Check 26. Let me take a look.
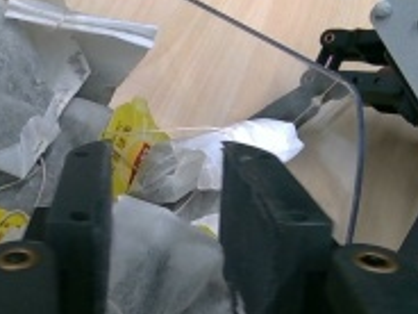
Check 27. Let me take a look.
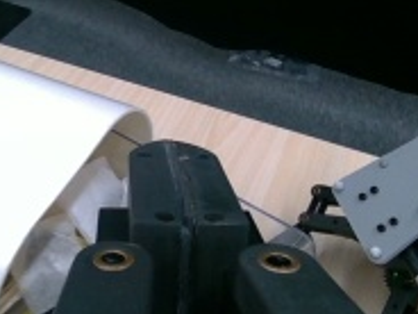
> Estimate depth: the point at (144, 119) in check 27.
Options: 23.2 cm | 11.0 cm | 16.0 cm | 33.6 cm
23.2 cm
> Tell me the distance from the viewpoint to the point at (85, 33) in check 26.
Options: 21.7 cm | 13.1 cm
13.1 cm
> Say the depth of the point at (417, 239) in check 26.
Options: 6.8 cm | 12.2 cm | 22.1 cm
22.1 cm
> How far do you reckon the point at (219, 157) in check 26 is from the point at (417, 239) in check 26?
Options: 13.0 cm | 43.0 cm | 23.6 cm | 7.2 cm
13.0 cm
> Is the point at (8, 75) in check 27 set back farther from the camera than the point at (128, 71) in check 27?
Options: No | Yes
No
